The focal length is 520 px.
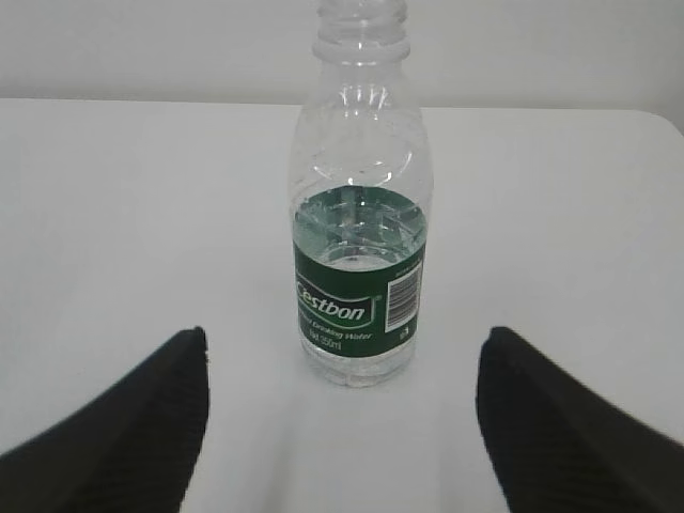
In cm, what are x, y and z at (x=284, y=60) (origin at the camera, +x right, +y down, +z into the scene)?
(-5.8, -17.1, 51.0)

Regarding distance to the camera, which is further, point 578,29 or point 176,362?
point 578,29

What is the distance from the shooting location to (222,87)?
535 mm

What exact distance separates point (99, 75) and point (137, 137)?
4.50 inches

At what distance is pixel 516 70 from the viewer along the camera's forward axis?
501 millimetres

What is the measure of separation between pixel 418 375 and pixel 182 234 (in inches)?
7.51

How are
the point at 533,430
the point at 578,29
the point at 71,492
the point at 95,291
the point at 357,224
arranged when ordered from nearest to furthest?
the point at 71,492 < the point at 533,430 < the point at 357,224 < the point at 95,291 < the point at 578,29

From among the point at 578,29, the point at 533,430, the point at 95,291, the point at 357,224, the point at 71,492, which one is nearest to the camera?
the point at 71,492

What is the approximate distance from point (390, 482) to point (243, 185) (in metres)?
0.256

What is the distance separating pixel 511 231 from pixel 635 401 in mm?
137

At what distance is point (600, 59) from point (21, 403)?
51.7 cm

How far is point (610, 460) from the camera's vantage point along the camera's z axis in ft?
0.231

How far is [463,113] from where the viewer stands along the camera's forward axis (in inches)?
19.90

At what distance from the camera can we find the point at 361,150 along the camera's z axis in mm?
192

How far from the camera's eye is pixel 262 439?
238 millimetres

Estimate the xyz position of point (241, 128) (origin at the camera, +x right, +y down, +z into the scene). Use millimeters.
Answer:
(-95, -100, 485)

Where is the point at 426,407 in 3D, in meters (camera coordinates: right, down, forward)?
(0.039, 0.081, 0.250)

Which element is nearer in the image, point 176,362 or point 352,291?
point 176,362

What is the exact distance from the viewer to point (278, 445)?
23.5 centimetres

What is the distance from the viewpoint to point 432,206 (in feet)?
1.253

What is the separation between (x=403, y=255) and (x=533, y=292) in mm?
136

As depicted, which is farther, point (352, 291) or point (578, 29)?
point (578, 29)

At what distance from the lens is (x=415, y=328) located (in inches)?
9.84
